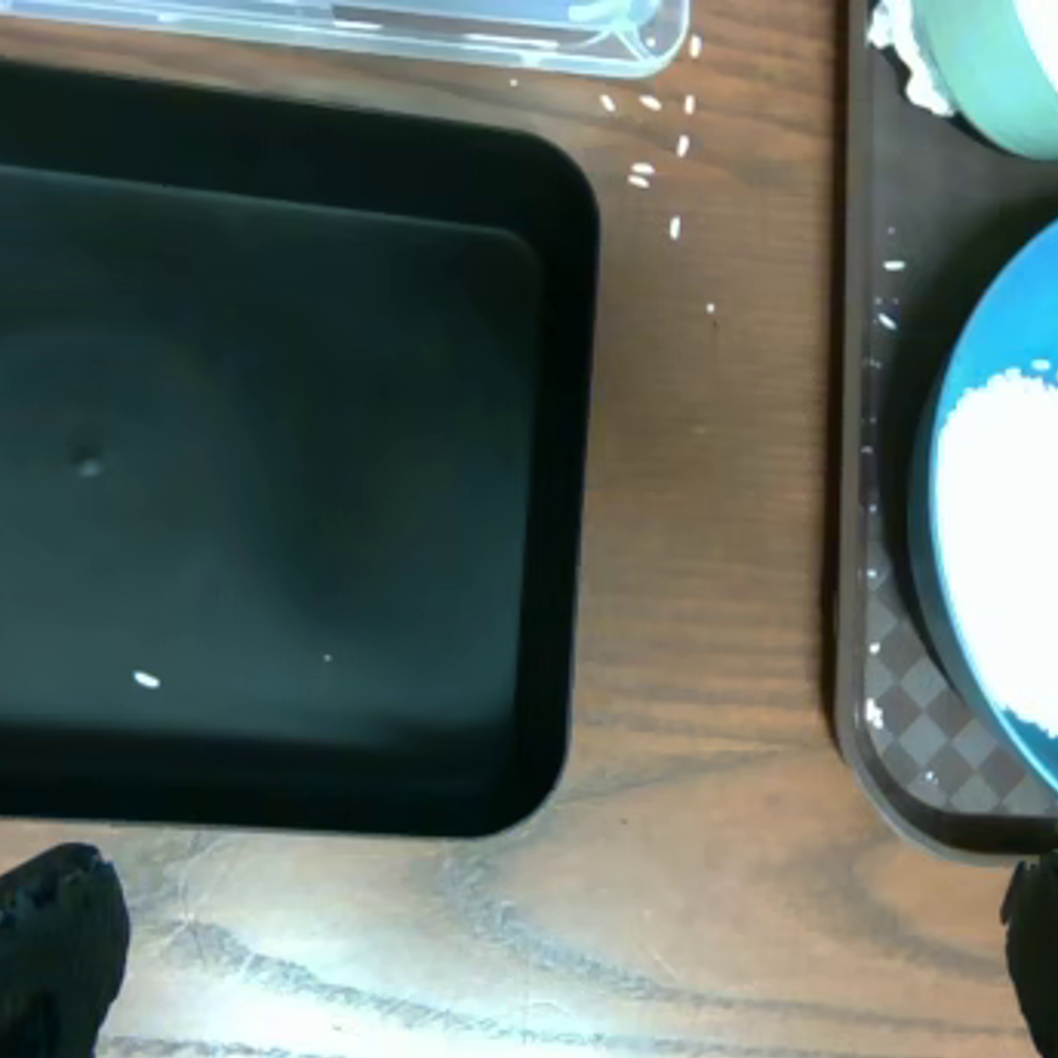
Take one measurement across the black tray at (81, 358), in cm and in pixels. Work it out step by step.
Actual size ≈ 19.0 cm
Edges: (56, 814), (87, 74)
Apparent size = √((87 − 56)² + (814 − 74)²) = 741 px
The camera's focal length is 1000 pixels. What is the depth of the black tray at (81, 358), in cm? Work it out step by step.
Depth = focal length × actual size / apparent size = 1000 × 19.0 / 741 = 25.6 cm
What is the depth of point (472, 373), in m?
0.293
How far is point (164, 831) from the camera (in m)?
0.267
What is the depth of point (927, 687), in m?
0.305
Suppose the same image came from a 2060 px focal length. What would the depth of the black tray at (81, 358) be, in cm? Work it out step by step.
Depth = focal length × actual size / apparent size = 2060 × 19.0 / 741 = 52.8 cm
